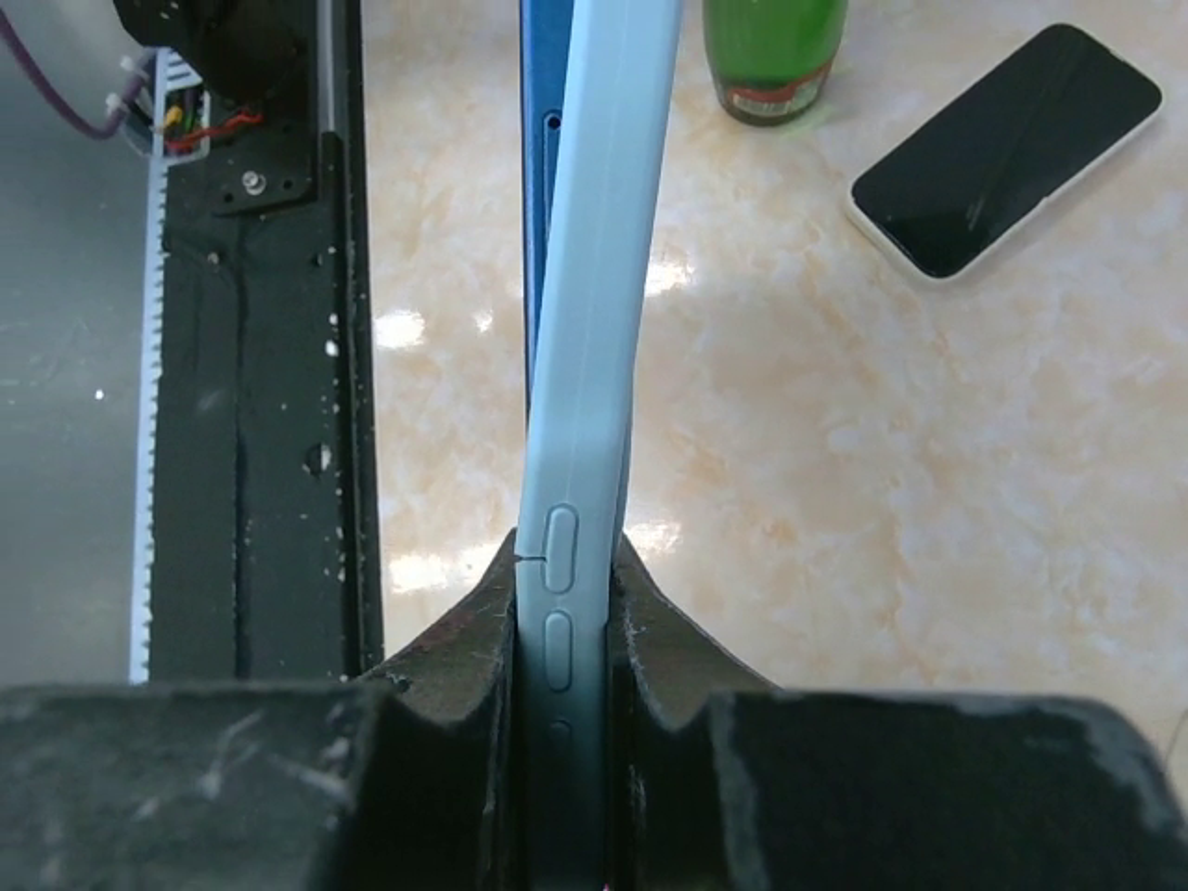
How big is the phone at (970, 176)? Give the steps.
True size ≈ 15.1 cm
Opposite edges: (884, 246), (1118, 58)
Size in pixels = sqrt((1118 - 884)^2 + (246 - 58)^2) = 300 px
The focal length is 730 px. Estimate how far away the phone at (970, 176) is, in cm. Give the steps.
Distance = focal length * true size / size in pixels = 730 * 15.1 / 300 = 36.7 cm
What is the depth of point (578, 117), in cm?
7.8
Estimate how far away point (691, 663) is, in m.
0.084
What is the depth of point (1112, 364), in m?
0.341
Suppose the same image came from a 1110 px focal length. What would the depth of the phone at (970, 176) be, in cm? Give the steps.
Distance = focal length * true size / size in pixels = 1110 * 15.1 / 300 = 55.9 cm
